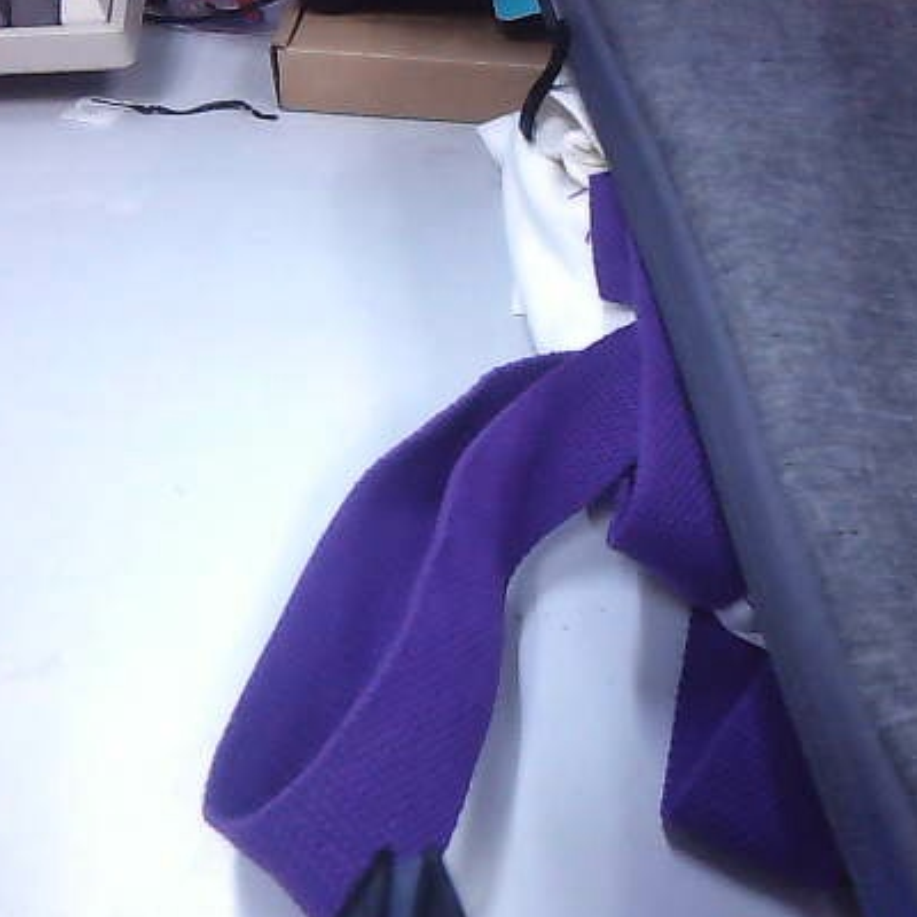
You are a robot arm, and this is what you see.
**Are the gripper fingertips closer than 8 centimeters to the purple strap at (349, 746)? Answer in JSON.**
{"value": false}

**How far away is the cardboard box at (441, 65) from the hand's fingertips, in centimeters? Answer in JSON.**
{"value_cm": 40.8}

